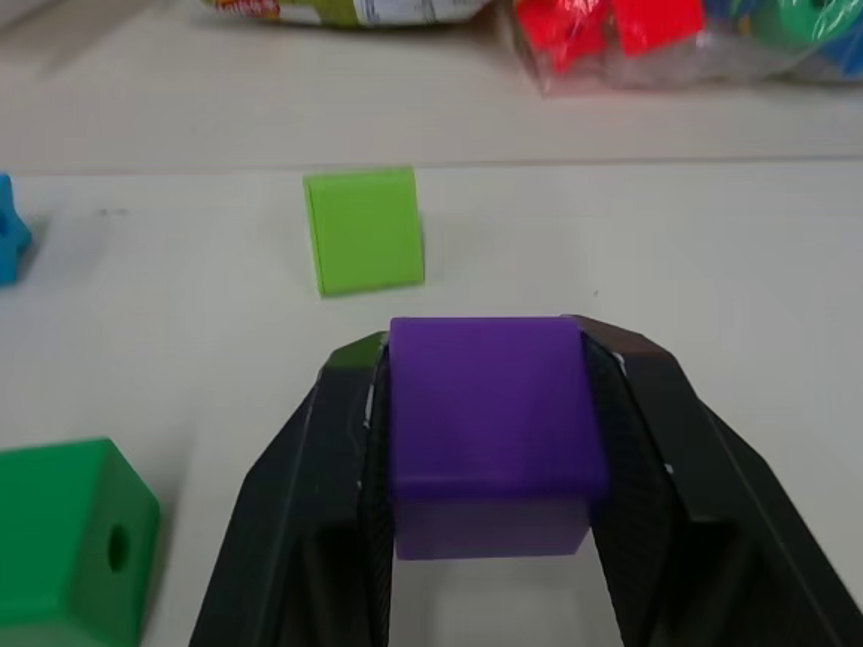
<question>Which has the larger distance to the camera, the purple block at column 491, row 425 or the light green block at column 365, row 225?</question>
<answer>light green block</answer>
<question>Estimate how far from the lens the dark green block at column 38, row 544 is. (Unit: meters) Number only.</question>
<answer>0.082</answer>
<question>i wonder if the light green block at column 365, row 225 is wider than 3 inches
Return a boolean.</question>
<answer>false</answer>
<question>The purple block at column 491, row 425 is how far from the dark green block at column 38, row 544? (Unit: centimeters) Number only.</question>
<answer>6.7</answer>
